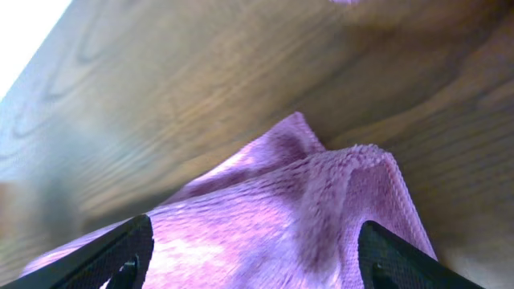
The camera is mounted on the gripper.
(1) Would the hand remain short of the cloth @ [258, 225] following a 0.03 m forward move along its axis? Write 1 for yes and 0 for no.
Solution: 1
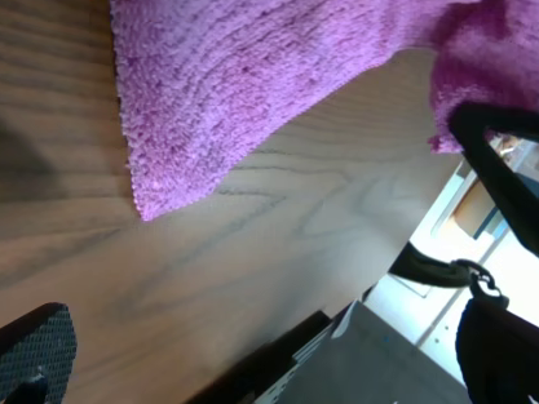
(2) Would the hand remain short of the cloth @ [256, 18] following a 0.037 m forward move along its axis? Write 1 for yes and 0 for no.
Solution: 1
